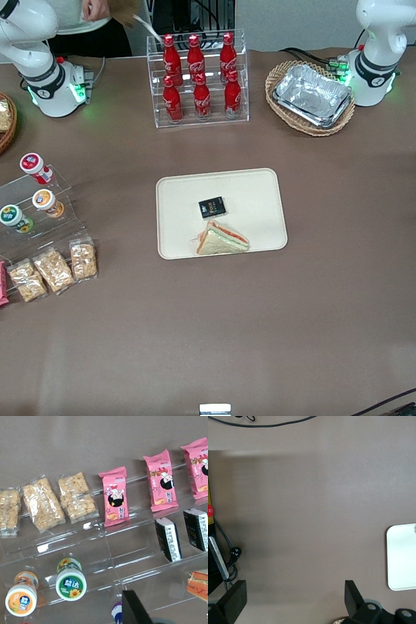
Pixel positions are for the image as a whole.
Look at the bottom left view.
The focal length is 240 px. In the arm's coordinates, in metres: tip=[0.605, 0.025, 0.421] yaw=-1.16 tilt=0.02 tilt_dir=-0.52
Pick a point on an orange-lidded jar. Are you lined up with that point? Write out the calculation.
Orange-lidded jar: at (21, 600)
Spot straight below the gripper: (62, 513)
Error right in the picture: about -0.074 m
Error up in the picture: about -0.138 m
Picture right, in the arm's axes = (cos(yaw), sin(yaw)) = (cos(-1.16), sin(-1.16)) = (0.399, -0.917)
Picture up, in the arm's axes = (-sin(yaw), cos(yaw)) = (0.917, 0.399)
Move = error right * picture right + error up * picture up = -0.074 * (0.399, -0.917) + (-0.138) * (0.917, 0.399) = (-0.156, 0.013) m
New position = tip + move = (0.605, 0.025) + (-0.156, 0.013) = (0.449, 0.038) m
Length of the move = sqrt((-0.156)^2 + 0.013^2) = 0.157 m
Lined up (within 0.02 m)? 0.157 >= 0.02, so no
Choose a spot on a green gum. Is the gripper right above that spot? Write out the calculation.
Green gum: at (70, 583)
Spot straight below the gripper: (62, 513)
Error right in the picture: about 0.014 m
Error up in the picture: about -0.110 m
Picture right, in the arm's axes = (cos(yaw), sin(yaw)) = (cos(-1.16), sin(-1.16)) = (0.399, -0.917)
Picture up, in the arm's axes = (-sin(yaw), cos(yaw)) = (0.917, 0.399)
Move = error right * picture right + error up * picture up = 0.014 * (0.399, -0.917) + (-0.110) * (0.917, 0.399) = (-0.095, -0.057) m
New position = tip + move = (0.605, 0.025) + (-0.095, -0.057) = (0.510, -0.032) m
Length of the move = sqrt((-0.095)^2 + (-0.057)^2) = 0.111 m
Lined up (within 0.02 m)? 0.111 >= 0.02, so no
